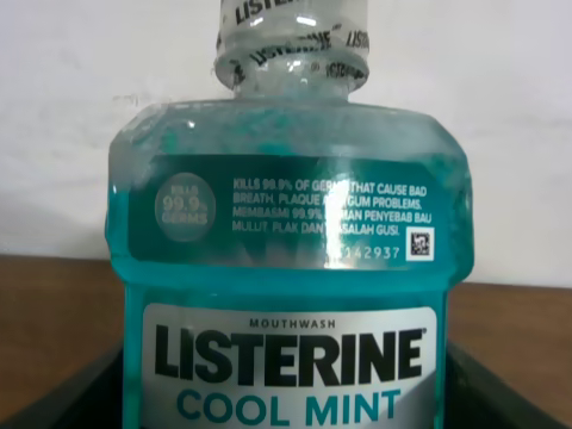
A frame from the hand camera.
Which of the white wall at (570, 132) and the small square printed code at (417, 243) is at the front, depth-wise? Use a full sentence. Looking at the white wall at (570, 132) and the small square printed code at (417, 243), what sits nearer the lens is the small square printed code.
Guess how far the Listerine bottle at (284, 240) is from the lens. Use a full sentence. The Listerine bottle at (284, 240) appears at a camera distance of 6.4 centimetres.
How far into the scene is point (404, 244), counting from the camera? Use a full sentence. In this image, the depth of point (404, 244) is roughly 6.8 centimetres.
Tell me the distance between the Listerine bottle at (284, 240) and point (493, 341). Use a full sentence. The segment joining the Listerine bottle at (284, 240) and point (493, 341) has a length of 24.0 centimetres.
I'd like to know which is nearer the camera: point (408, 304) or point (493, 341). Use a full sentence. In the comparison between point (408, 304) and point (493, 341), the closer to the camera is point (408, 304).
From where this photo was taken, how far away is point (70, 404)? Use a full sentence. From the viewpoint of this photo, point (70, 404) is 6.1 centimetres away.
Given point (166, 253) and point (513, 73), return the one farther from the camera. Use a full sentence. Of point (166, 253) and point (513, 73), the camera is farther from point (513, 73).
